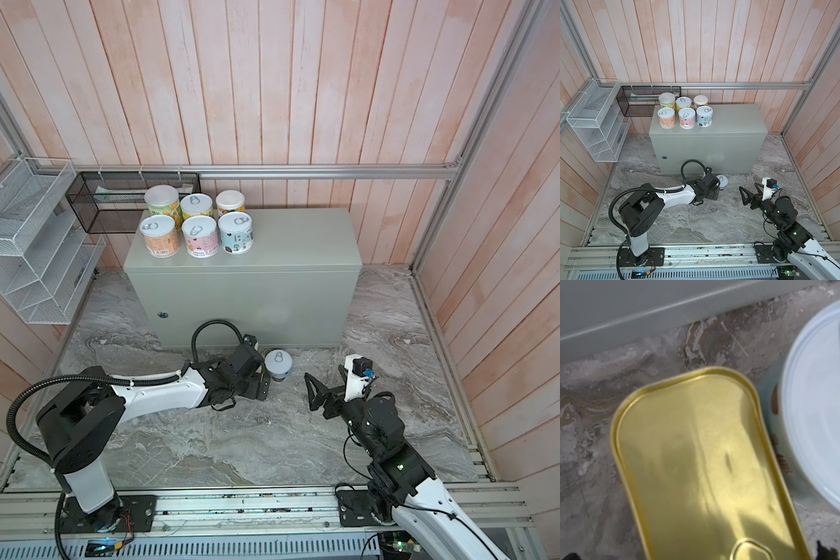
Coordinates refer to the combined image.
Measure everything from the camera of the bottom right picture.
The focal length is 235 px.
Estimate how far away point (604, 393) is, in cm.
13.3
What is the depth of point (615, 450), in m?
0.081
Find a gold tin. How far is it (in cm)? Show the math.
Position in the image: (713, 485)
Edges: (640, 536), (788, 494)
Size in pixels = √((788 − 640)² + (536 − 494)²) = 154 px
Physical size ≈ 5.3 cm
Distance = focal length × physical size ÷ size in pixels = 235 × 5.3 ÷ 154 = 8.1 cm
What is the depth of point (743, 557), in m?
0.081
